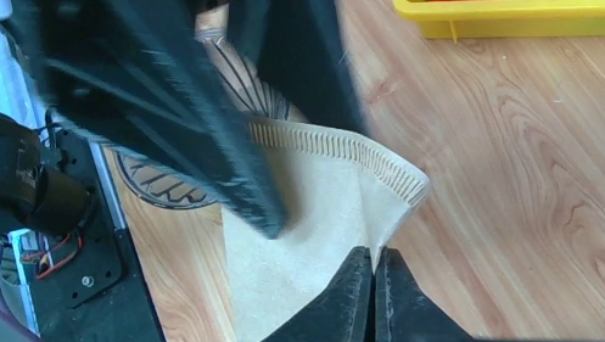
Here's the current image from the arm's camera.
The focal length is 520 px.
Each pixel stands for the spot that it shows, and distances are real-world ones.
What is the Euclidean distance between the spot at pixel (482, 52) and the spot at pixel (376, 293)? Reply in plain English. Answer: The real-world distance between the spot at pixel (482, 52) and the spot at pixel (376, 293) is approximately 41.2 centimeters.
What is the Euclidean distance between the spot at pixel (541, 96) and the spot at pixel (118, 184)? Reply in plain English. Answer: The real-world distance between the spot at pixel (541, 96) and the spot at pixel (118, 184) is approximately 42.6 centimeters.
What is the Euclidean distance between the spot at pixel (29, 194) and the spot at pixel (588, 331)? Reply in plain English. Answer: The real-world distance between the spot at pixel (29, 194) and the spot at pixel (588, 331) is approximately 46.8 centimeters.
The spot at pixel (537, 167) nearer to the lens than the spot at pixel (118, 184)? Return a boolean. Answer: true
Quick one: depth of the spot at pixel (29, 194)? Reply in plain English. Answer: From the viewpoint of this photo, the spot at pixel (29, 194) is 47.7 centimeters away.
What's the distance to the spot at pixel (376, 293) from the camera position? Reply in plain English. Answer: The range from the camera to the spot at pixel (376, 293) is 10.7 centimeters.
